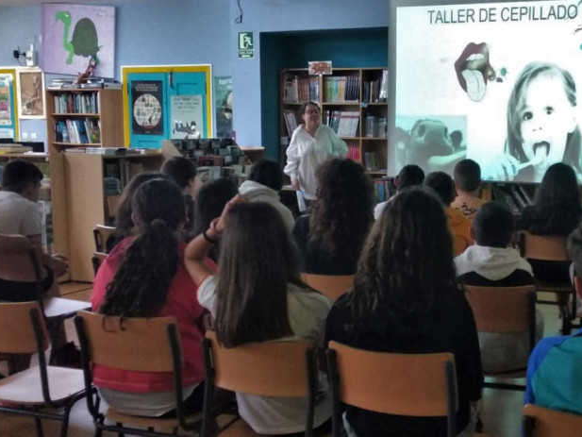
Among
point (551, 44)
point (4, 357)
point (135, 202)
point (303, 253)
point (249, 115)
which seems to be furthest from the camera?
point (249, 115)

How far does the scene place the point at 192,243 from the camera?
97.0 inches

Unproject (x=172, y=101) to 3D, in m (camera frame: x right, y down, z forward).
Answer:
(-1.58, -1.55, 9.43)

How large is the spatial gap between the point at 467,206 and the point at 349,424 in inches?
101

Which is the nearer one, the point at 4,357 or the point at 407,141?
the point at 4,357

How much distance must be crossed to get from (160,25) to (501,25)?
4.83 m

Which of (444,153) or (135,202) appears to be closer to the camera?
(135,202)

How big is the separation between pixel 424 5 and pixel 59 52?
5.64 m

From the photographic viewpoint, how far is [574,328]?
4367mm

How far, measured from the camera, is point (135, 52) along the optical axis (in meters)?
9.56

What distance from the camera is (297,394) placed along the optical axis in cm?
208

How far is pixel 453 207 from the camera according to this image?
14.3 feet

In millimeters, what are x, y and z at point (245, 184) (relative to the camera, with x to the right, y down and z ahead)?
(-264, -198, 4154)

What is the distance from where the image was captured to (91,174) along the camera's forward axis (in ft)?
19.3

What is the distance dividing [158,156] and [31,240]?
2.62 meters

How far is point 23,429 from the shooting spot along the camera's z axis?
3.29m

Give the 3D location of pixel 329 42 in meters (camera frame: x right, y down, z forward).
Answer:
(0.46, -2.11, 8.57)

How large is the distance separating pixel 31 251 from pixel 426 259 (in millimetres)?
2198

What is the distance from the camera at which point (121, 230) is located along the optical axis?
11.2 feet

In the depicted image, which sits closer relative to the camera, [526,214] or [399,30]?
[526,214]

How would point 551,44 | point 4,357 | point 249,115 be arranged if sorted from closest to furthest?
point 4,357 < point 551,44 < point 249,115

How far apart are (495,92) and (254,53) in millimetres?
2963

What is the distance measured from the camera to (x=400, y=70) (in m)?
6.68
